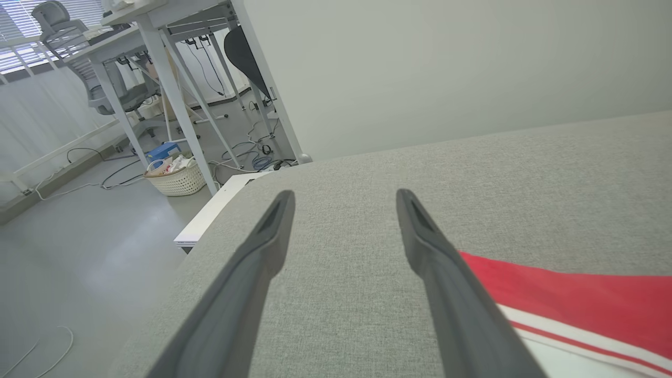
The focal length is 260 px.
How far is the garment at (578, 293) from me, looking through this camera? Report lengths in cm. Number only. 17.6
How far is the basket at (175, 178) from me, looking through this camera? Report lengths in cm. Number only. 131.1
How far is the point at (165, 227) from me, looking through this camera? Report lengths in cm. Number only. 124.7
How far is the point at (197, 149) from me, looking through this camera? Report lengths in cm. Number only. 109.1
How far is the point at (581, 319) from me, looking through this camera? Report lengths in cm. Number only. 16.3
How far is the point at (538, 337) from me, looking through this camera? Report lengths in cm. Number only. 16.4
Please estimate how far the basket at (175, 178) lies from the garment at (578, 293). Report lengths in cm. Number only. 151.9
